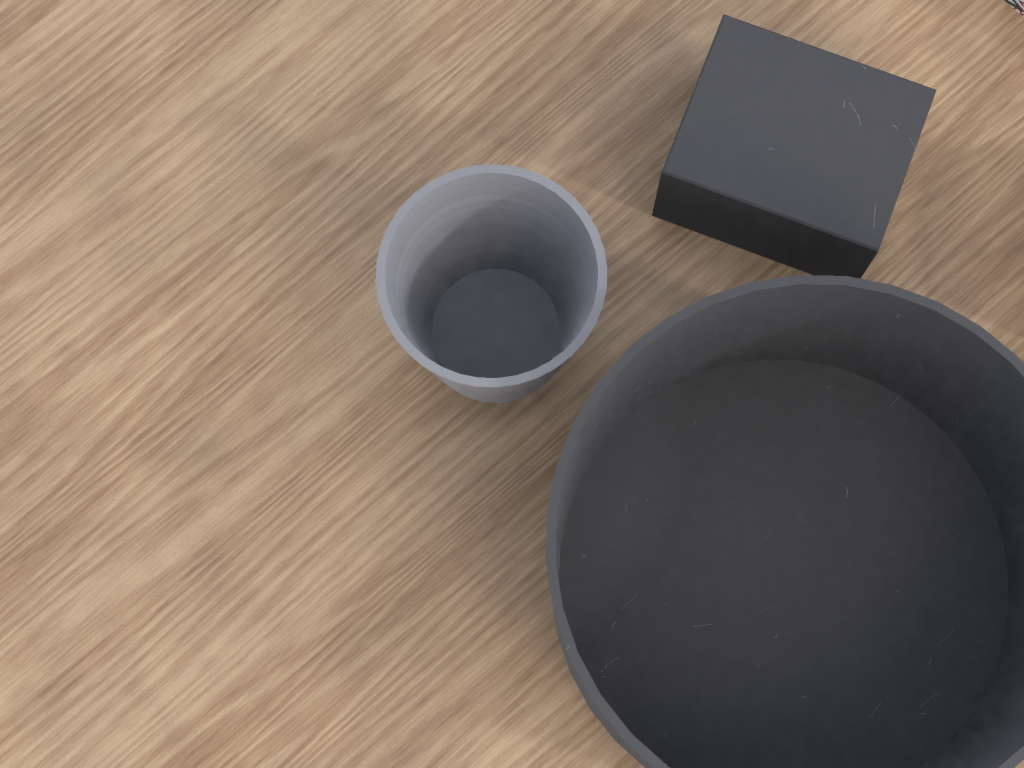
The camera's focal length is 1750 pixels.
How far does the point at (255, 6) lie from the point of view of this shot in mm? Answer: 672 mm.
How far do you reckon the cup seen at (491, 279) is from the point at (320, 257) in mm? Answer: 65 mm.
How far does the box seen at (791, 151) sit from the point at (662, 622) in mm? Answer: 171 mm.
If I'm looking through this camera, how far away is the box seen at (791, 151) in mm? Answer: 605 mm.
